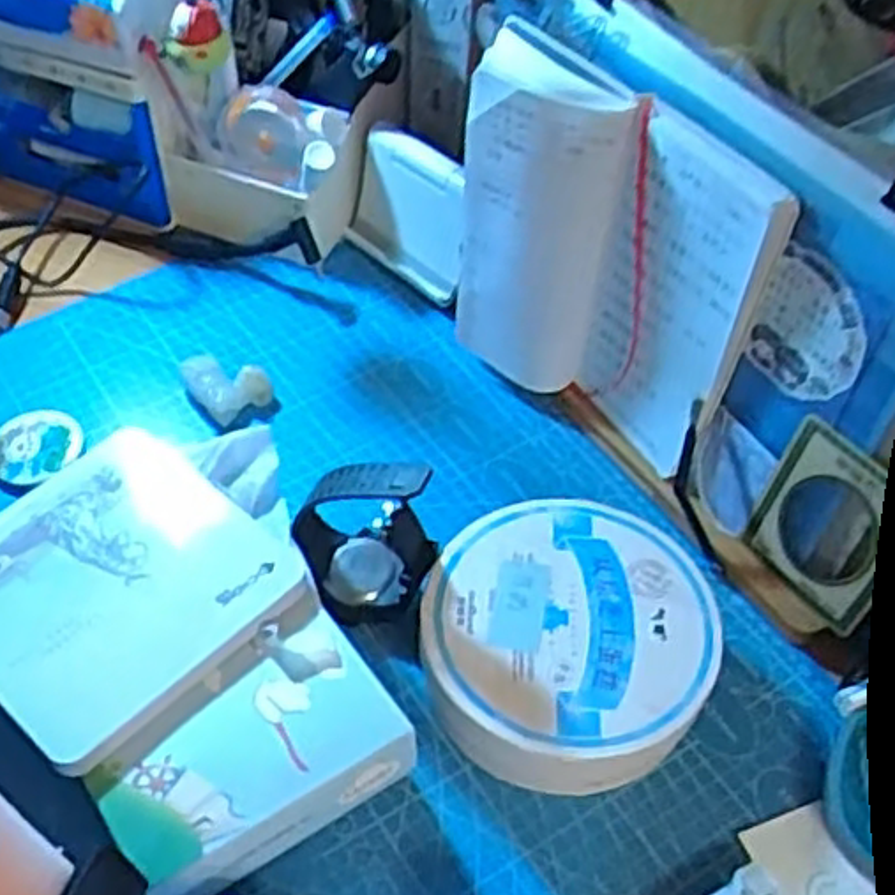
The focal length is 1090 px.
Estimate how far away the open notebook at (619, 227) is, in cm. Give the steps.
Endpoints: (463, 157), (745, 342)
Physical size ≈ 18.1 cm
Size in pixels = √((745 - 463)² + (342 - 157)²) = 337 px
Distance = focal length × physical size / size in pixels = 1090 × 18.1 / 337 = 58.5 cm
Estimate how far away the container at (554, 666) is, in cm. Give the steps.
Endpoints: (420, 646), (723, 646)
Physical size ≈ 15.0 cm
Size in pixels = 723 - 420 = 303 px
Distance = focal length × physical size / size in pixels = 1090 × 15.0 / 303 = 54.0 cm
